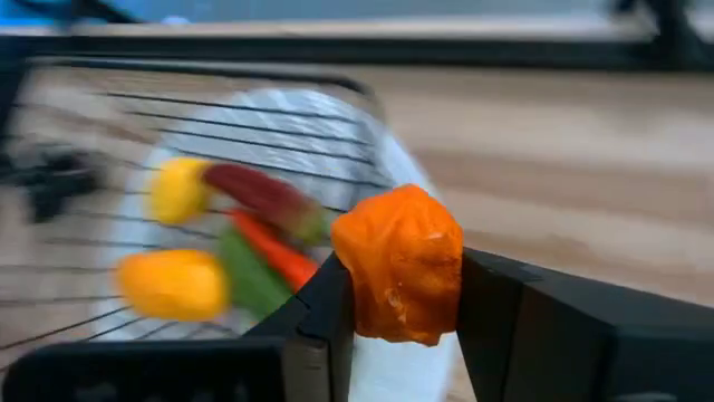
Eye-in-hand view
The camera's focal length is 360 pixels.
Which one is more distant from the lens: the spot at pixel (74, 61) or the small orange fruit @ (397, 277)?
The spot at pixel (74, 61)
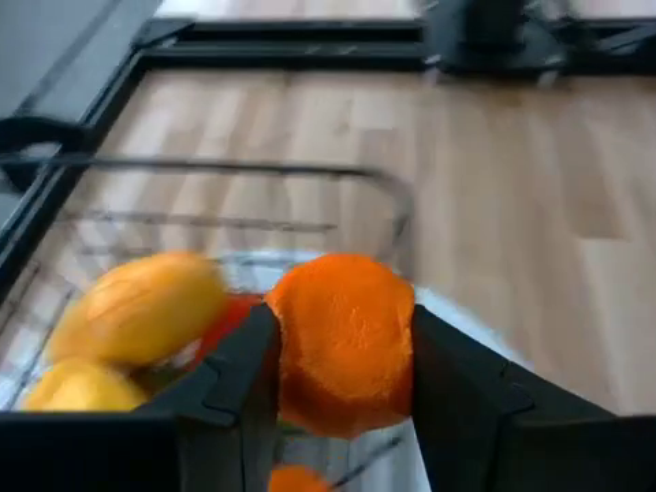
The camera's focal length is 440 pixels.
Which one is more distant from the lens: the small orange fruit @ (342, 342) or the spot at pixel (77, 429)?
The small orange fruit @ (342, 342)
